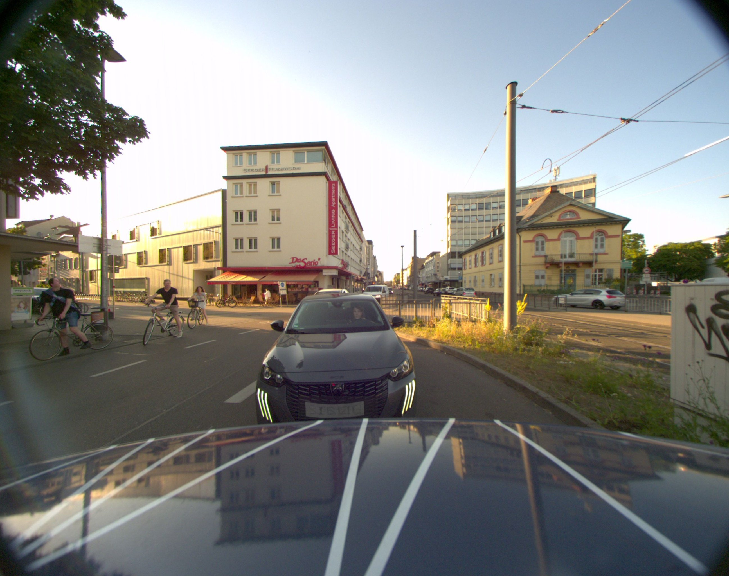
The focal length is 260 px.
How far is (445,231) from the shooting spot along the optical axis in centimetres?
7417

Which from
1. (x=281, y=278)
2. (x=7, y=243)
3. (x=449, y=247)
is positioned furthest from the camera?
(x=449, y=247)

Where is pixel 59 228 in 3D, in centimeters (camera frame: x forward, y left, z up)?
(5332, 6382, 1291)

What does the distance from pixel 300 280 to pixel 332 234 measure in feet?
20.8

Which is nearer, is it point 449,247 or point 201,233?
point 201,233

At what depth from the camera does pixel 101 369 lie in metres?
5.58

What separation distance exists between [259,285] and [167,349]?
19.7 metres

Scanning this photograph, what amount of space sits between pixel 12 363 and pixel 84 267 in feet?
184

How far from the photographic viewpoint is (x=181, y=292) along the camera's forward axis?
3039 centimetres

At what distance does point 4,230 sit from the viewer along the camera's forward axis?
9.12 m

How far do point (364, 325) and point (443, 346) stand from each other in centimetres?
318

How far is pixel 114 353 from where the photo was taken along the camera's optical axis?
6941 mm

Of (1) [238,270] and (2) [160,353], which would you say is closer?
(2) [160,353]

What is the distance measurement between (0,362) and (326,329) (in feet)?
27.0

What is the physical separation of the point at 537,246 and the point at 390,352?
35.6 meters

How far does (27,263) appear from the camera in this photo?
1357cm

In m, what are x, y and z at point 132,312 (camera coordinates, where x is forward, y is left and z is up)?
(18.93, 17.29, -1.59)

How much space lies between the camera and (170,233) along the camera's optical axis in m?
31.2

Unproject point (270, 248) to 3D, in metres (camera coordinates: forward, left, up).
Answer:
(26.12, 9.69, 4.29)

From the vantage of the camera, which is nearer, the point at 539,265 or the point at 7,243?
the point at 7,243

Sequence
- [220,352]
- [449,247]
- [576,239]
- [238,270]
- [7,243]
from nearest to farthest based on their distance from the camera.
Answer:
[220,352], [7,243], [238,270], [576,239], [449,247]

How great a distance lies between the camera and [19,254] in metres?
10.6

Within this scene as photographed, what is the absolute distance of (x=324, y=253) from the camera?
1005 inches
